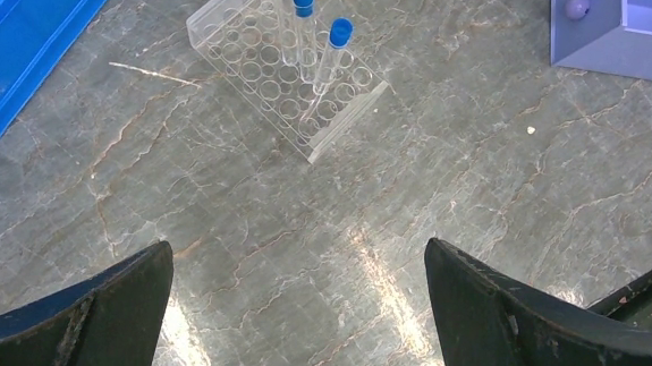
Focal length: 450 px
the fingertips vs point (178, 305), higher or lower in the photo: higher
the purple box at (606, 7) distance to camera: 33.0 cm
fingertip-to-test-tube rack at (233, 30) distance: 24.2 cm
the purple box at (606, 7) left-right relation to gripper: right
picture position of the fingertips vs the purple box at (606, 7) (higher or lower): lower
